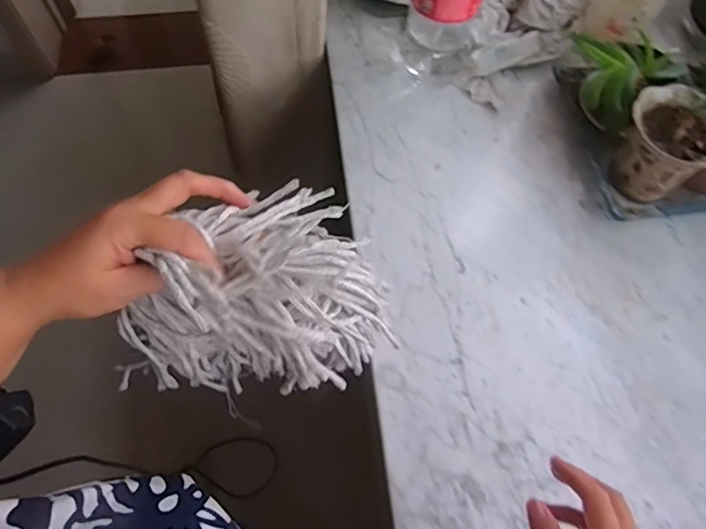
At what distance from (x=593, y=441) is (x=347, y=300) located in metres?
0.321

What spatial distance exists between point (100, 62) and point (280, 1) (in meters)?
1.589

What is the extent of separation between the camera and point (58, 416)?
32.94 inches

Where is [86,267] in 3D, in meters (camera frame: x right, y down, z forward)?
(-0.167, 0.002, 0.333)

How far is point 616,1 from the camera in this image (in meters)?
0.680

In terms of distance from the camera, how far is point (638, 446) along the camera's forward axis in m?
0.548

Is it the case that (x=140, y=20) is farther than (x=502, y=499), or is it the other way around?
(x=140, y=20)

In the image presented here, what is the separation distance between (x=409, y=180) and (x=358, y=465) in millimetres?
529

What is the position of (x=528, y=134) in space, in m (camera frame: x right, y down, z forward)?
(0.235, -0.174, 0.711)

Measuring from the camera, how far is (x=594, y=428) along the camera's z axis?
1.807 feet

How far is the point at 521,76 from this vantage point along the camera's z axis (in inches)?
29.24

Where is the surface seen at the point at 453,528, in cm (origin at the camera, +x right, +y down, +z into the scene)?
(9.6, 25.4, 51.3)

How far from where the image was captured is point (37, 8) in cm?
207.9

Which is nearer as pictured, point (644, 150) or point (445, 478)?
point (445, 478)

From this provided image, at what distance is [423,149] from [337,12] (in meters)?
0.268

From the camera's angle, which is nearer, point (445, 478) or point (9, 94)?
point (445, 478)

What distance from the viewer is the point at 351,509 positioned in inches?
35.38

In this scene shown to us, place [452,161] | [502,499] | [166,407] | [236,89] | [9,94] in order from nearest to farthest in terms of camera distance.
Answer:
[502,499] < [452,161] < [236,89] < [166,407] < [9,94]

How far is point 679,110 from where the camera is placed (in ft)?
2.026

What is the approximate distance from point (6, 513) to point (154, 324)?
6.24 inches

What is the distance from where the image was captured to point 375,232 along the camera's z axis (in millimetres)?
638

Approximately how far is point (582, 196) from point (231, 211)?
480mm

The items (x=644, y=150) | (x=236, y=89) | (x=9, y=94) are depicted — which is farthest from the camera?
(x=9, y=94)
